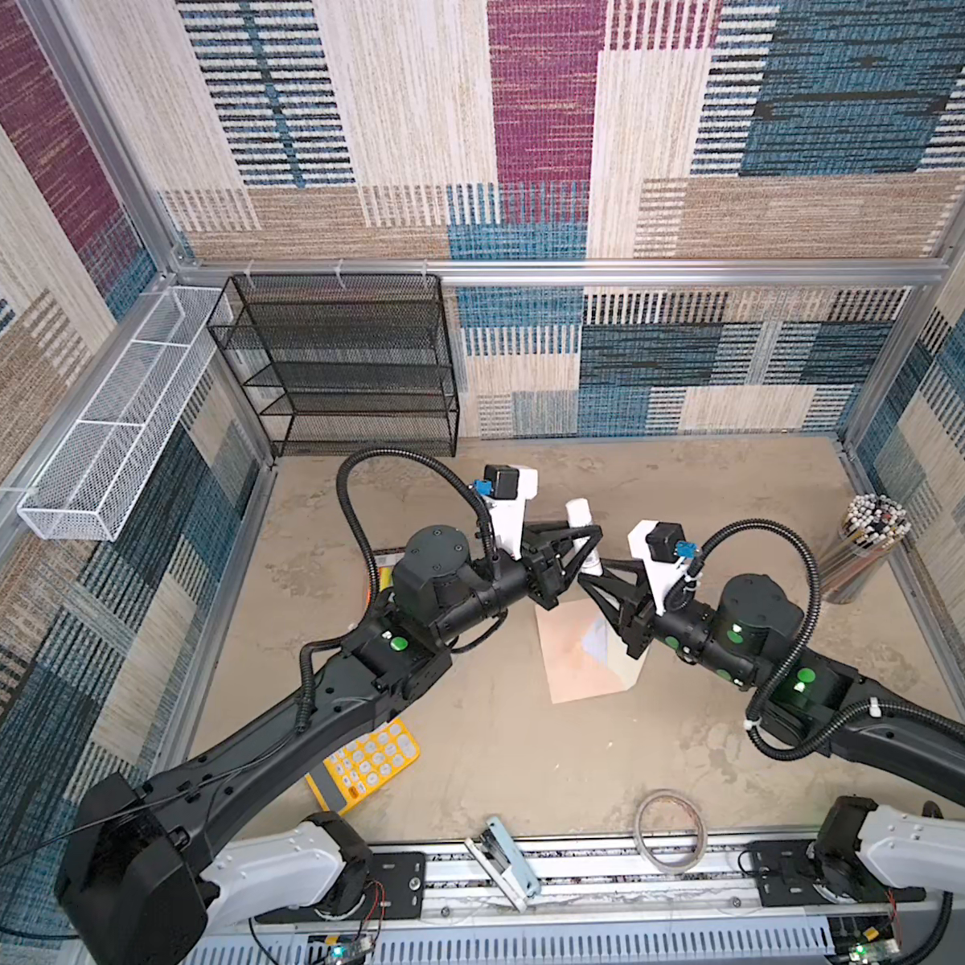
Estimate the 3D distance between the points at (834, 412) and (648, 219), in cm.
58.3
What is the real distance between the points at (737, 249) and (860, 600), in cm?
59.5
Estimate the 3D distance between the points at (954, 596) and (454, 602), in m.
0.856
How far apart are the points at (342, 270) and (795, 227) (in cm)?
69.4
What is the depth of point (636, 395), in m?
1.189
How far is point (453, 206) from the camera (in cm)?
89.3
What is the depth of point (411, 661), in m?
0.546
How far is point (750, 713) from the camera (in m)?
0.555
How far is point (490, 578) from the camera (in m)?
0.604
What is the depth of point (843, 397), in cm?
120.3
